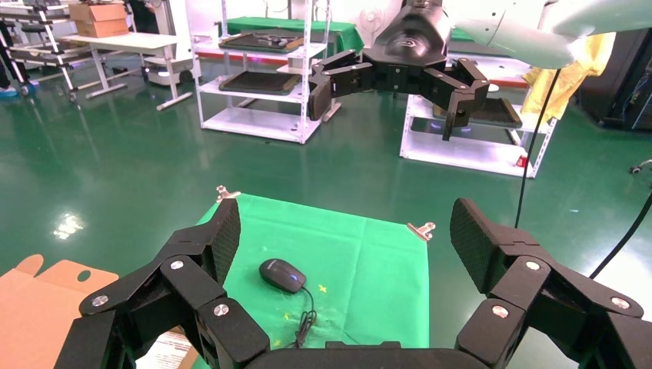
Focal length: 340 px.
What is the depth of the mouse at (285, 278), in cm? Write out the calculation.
Physical size: about 9.3 cm
Endpoints: (263, 263), (300, 288)
Size in the image = sqrt((300 - 263)^2 + (288 - 263)^2) = 45 px
Distance = focal length * physical size / size in the image = 340 * 9.3 / 45 = 70.3 cm
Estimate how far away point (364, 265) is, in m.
0.76
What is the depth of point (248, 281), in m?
0.70
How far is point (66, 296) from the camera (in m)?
0.65
